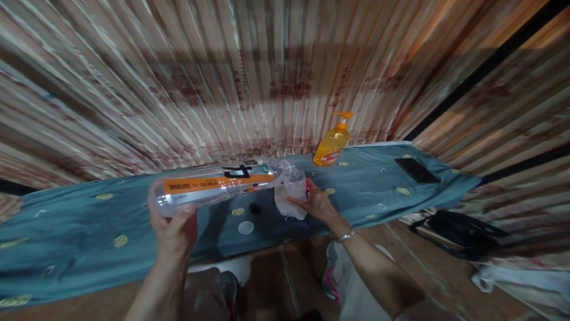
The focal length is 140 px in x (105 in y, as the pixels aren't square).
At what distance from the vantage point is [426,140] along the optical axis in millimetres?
917

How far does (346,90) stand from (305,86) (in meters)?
0.272

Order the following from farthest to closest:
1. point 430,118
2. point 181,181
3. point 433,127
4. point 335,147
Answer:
point 433,127 → point 430,118 → point 335,147 → point 181,181

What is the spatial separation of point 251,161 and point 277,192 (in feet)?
0.836

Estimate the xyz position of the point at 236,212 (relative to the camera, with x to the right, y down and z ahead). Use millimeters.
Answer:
(-131, 193, 430)

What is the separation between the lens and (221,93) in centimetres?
75.1

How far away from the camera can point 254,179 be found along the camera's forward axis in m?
0.239

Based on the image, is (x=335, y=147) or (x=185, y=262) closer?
(x=185, y=262)

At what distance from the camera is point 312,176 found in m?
0.539

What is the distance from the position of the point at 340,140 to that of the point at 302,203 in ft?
0.977

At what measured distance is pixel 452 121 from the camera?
80.9 centimetres

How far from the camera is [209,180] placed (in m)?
0.216

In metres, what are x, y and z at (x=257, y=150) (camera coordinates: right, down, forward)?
(-0.184, -0.142, 1.152)

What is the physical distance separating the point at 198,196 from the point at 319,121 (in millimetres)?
941

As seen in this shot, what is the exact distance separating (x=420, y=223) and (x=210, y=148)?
1476 millimetres

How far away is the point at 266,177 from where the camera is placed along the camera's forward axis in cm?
24.5

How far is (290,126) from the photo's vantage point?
3.191 ft

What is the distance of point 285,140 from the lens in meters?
1.061

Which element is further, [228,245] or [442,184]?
[442,184]

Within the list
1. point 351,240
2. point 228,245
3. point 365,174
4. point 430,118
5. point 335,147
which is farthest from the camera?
point 430,118

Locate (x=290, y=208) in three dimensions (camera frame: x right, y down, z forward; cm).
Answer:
(3.1, 17.3, 42.2)

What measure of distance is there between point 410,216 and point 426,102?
89.3 centimetres

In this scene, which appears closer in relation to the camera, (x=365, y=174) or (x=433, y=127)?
(x=365, y=174)
